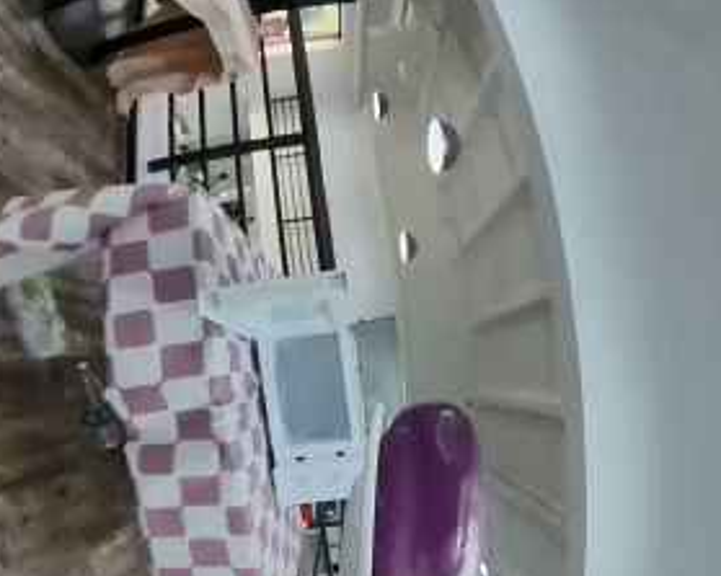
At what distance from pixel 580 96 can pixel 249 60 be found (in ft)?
5.958

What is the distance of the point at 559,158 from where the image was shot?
204.5cm

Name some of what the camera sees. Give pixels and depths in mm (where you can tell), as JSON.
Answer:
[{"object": "plate", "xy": [360, 520]}, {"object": "eggplant", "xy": [425, 499], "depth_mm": 123}]

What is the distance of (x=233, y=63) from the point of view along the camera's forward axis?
1.586m

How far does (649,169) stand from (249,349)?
97.21 inches

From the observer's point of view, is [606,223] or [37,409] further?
[606,223]

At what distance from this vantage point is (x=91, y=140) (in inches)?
63.32

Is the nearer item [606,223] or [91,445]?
[91,445]

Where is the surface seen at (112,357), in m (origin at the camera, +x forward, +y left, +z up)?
(0.662, 0.472, -0.111)

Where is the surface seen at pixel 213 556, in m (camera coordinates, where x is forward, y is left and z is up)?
(0.612, 0.297, -0.513)

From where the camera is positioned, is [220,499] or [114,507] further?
[114,507]

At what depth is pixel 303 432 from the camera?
953 mm

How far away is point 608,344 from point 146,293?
6.779 feet

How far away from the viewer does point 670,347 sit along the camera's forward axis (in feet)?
6.134

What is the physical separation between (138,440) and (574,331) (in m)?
1.944

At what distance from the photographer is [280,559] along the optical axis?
2.563ft

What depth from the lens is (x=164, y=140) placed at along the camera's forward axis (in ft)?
7.116

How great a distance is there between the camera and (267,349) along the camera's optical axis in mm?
963
